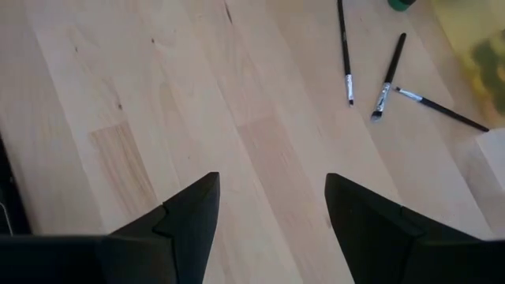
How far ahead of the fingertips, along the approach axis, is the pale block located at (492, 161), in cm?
19.7 centimeters.
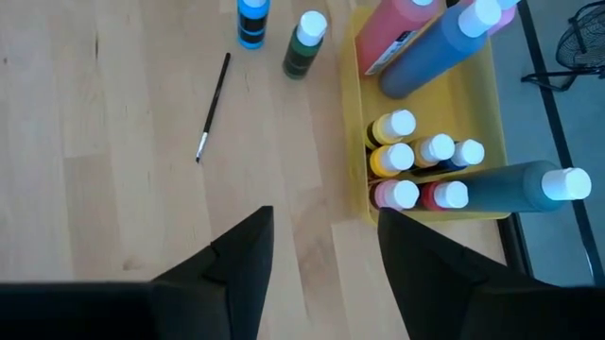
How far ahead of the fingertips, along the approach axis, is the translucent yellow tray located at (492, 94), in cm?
30.4 centimeters.
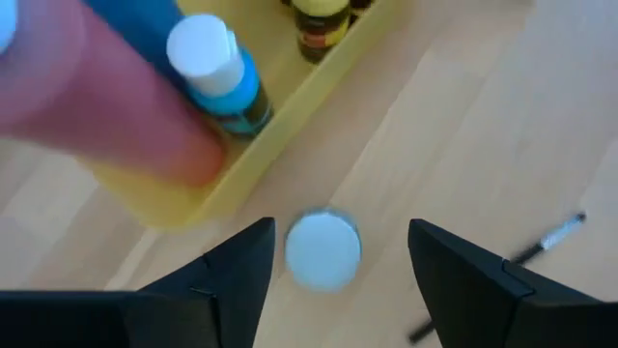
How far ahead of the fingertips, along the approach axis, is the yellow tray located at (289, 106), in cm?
6.2 centimeters.
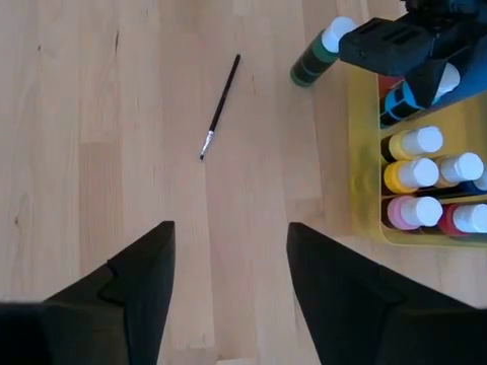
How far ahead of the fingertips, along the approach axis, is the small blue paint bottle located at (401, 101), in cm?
26.1 centimeters.
